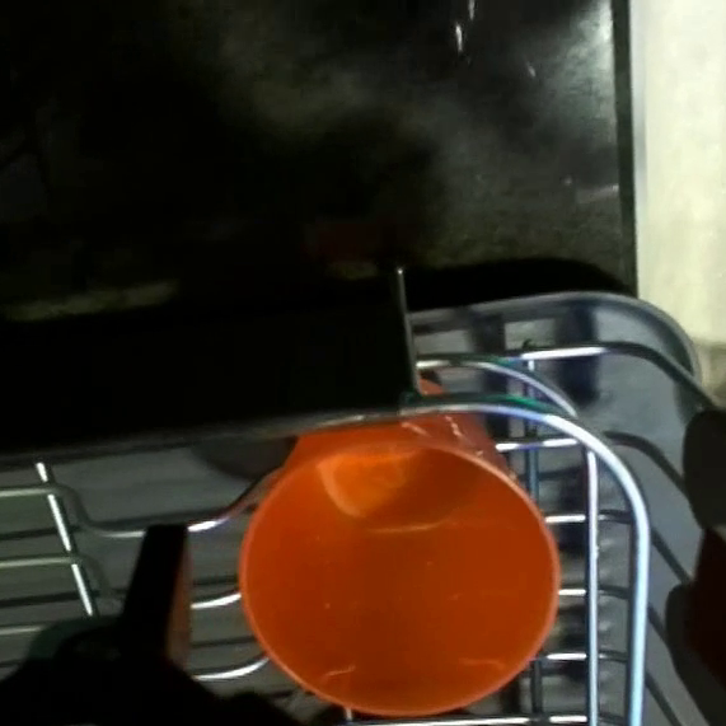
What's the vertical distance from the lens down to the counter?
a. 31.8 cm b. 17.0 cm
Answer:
a. 31.8 cm
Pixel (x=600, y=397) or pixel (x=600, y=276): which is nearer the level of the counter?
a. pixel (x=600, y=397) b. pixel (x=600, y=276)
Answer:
b. pixel (x=600, y=276)
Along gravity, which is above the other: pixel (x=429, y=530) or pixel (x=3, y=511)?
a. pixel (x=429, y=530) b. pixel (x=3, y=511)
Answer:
a. pixel (x=429, y=530)
